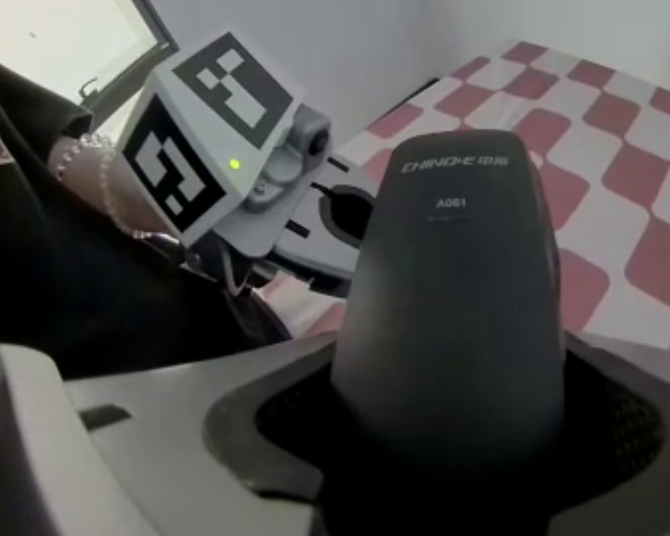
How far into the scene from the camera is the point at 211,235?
6.12 inches

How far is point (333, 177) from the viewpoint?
19.6 cm

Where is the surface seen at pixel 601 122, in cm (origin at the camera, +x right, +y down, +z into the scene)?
(32.5, -17.2, 24.2)

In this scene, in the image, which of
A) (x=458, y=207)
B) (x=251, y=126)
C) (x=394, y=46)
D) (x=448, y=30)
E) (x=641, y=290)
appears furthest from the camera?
(x=394, y=46)

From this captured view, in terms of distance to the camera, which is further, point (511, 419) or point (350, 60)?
point (350, 60)

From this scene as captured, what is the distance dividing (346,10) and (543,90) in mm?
1165

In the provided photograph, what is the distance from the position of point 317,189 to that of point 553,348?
0.16 meters

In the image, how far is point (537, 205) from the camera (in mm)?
78

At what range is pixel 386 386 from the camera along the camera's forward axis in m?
0.08

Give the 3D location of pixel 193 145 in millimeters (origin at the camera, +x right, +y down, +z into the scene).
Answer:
(-60, -45, 121)

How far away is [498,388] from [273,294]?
337 mm

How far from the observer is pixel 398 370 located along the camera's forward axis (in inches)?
3.01

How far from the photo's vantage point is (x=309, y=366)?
9.0 cm

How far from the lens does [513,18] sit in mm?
710

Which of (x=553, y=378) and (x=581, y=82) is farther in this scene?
(x=581, y=82)

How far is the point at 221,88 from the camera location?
0.13 metres

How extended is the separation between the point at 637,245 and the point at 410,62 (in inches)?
60.61

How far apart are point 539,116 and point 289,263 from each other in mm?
365

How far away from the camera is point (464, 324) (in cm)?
7.1

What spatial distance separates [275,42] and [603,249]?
1.39 meters

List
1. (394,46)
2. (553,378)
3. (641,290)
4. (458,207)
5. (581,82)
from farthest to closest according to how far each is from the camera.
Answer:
(394,46), (581,82), (641,290), (458,207), (553,378)

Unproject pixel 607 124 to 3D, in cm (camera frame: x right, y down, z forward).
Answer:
(32.9, -16.7, 23.7)

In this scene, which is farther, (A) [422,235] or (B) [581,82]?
(B) [581,82]
